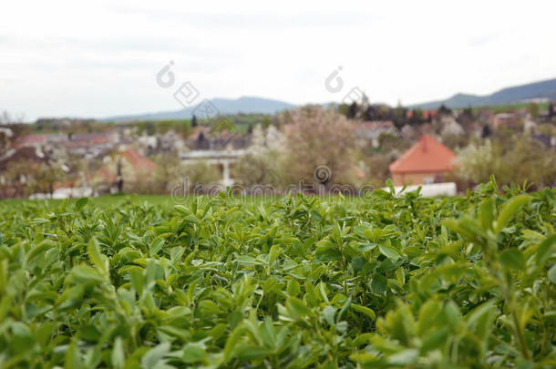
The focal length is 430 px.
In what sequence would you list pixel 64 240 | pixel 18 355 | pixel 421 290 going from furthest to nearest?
pixel 64 240
pixel 421 290
pixel 18 355

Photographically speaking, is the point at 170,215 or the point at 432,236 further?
the point at 170,215

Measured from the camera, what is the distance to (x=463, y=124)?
63.5 meters

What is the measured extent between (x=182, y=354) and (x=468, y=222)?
507 millimetres

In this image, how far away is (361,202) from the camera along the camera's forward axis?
8.40 feet

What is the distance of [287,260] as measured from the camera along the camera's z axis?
1.19 m

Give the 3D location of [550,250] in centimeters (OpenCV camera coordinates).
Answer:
(44, 11, 69)

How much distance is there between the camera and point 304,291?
3.84ft

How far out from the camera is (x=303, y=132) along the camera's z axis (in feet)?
99.0

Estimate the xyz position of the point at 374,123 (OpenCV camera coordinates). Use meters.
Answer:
(10.11, -6.42, 45.19)

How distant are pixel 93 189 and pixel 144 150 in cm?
1750

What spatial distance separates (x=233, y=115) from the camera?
71250 mm

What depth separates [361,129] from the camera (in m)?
42.0

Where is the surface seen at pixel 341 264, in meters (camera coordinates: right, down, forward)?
(0.19, 0.24, 1.27)

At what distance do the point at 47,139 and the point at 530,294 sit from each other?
59.2 m

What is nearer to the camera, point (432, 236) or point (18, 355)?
point (18, 355)

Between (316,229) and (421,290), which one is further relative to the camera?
(316,229)

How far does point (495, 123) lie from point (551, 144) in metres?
16.1

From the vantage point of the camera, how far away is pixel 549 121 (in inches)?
2366

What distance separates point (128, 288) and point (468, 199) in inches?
68.2

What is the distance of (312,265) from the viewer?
4.00 ft

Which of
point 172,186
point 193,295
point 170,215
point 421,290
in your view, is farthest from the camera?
point 172,186

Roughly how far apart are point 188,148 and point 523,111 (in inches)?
2225
